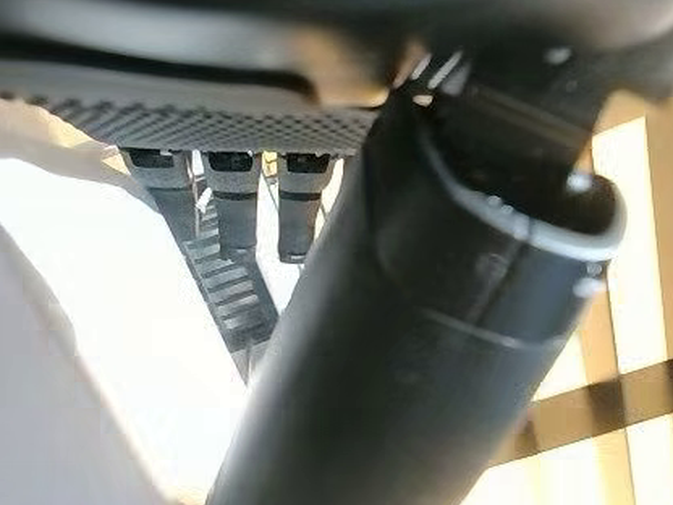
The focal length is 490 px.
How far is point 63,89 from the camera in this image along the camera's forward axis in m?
0.06

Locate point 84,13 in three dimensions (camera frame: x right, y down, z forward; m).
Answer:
(-0.025, -0.023, 0.050)

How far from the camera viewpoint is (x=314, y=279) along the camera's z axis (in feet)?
0.23

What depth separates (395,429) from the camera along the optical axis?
2.59 inches

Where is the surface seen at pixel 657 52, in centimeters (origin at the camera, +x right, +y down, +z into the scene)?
(3.3, -2.1, 5.7)

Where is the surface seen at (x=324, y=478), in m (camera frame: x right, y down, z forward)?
(-0.002, 0.033, 0.069)

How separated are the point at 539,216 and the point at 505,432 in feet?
0.11

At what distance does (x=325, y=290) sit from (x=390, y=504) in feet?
0.11

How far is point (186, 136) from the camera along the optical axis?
0.254 ft

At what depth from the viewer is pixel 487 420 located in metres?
0.07

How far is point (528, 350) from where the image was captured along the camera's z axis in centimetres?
6.3

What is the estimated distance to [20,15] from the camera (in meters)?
0.05

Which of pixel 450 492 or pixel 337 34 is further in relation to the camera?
pixel 450 492

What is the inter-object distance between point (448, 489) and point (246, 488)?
0.03 m

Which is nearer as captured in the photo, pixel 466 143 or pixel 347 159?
pixel 466 143

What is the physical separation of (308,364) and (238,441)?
0.078 feet

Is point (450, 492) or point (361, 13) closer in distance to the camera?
point (361, 13)

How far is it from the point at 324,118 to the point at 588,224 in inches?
1.41

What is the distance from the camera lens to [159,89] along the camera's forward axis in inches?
2.42

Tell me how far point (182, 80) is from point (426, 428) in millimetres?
53

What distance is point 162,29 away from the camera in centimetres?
5.2
